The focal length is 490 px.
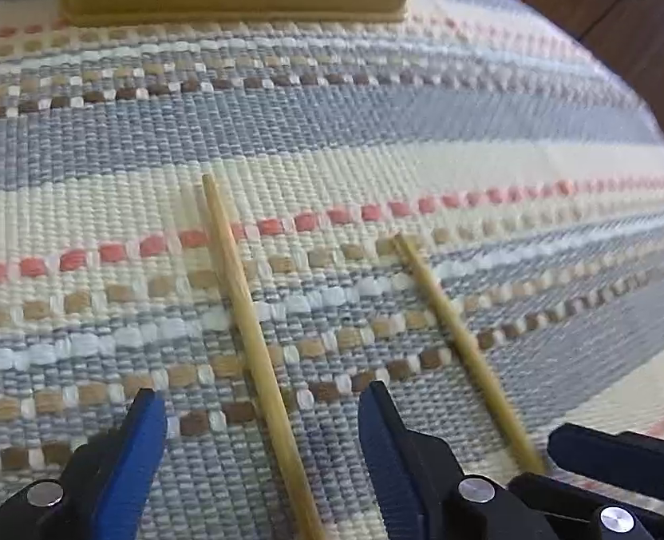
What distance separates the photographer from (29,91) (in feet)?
0.501

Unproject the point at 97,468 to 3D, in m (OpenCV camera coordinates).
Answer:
(-0.044, 0.039, 0.081)

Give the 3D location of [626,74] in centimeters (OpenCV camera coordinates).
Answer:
(64.9, -41.4, 86.5)

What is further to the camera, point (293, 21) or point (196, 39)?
point (293, 21)

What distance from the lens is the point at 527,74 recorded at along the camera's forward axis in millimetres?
269

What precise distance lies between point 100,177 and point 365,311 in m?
0.097

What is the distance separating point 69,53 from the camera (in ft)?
0.549

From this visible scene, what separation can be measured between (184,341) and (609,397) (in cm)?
16.6

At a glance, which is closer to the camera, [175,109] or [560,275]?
[175,109]

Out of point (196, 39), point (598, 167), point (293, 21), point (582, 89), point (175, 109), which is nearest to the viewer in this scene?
point (175, 109)

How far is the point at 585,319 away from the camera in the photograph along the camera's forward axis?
7.43 inches

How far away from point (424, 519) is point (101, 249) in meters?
0.115

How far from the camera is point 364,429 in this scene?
0.117 metres

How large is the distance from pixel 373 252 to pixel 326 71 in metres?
0.091

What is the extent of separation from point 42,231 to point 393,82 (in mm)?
163

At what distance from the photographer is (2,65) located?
0.506 feet

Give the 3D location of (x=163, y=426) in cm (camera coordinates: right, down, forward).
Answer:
(-4.1, 3.9, 11.1)

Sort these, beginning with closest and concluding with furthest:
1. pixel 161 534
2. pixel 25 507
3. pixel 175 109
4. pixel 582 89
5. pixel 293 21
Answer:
pixel 25 507
pixel 161 534
pixel 175 109
pixel 293 21
pixel 582 89

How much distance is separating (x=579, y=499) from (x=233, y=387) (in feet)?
0.340

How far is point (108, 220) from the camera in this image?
0.461 feet

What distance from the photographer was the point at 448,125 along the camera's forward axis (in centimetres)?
21.5

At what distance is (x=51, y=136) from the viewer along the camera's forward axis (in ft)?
0.484
